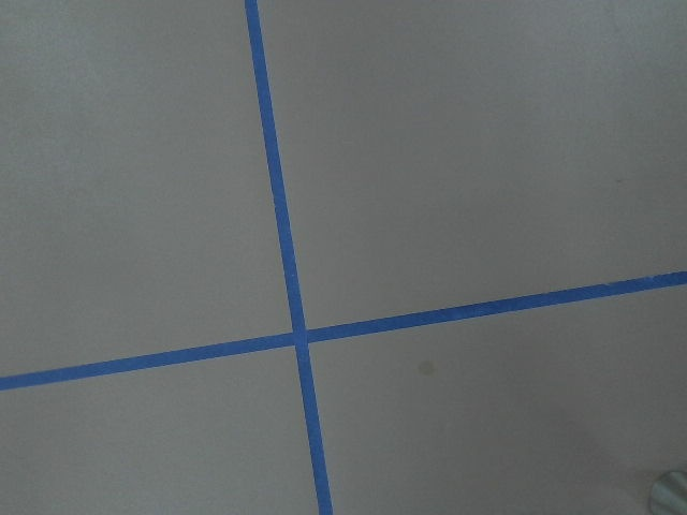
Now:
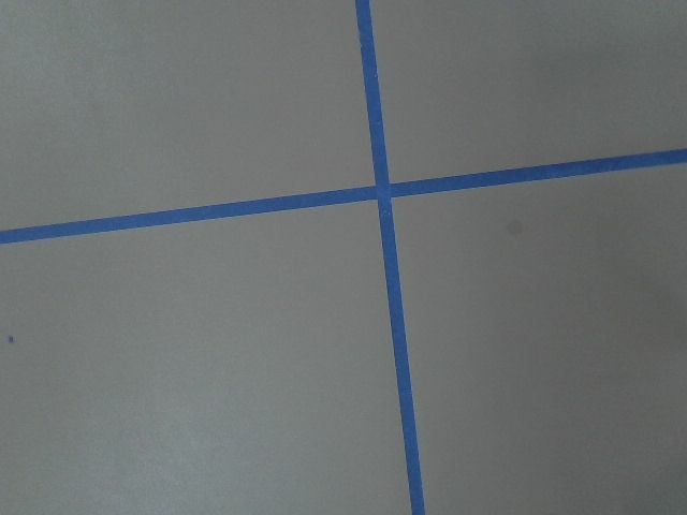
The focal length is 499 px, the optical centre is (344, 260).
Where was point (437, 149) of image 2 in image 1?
[349, 296]
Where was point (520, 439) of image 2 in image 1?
out of view
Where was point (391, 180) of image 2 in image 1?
[307, 327]
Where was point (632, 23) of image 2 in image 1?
[515, 179]
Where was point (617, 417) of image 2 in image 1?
out of view
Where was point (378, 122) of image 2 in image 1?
[293, 274]
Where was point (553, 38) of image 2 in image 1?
[446, 195]
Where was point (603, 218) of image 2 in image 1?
[509, 355]
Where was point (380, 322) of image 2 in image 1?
[303, 467]
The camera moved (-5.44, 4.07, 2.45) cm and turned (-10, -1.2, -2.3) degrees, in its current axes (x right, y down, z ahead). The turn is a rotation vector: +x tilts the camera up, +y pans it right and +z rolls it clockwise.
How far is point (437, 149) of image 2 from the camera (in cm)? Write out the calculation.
In image 1: (349, 296)
Lens distortion: small
Without the rotation = (349, 296) rotated by (10, 1.2, 2.3) degrees = (360, 209)
Shift in x = 360 − 437 = -77 px
Pixels from centre = 360 − 344 = 16 px
Depth = (focal length × move right − pixels from centre × move ahead) ÷ shift = (499 × (-5.44) − 16 × 2.45) ÷ (-77) = (-2714.56 − 39.2) ÷ (-77) = -2753.76 ÷ (-77) = 35.8 cm
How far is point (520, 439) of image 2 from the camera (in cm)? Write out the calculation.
In image 1: out of view, so can't triangulate
Depth ≈ 37.5 cm
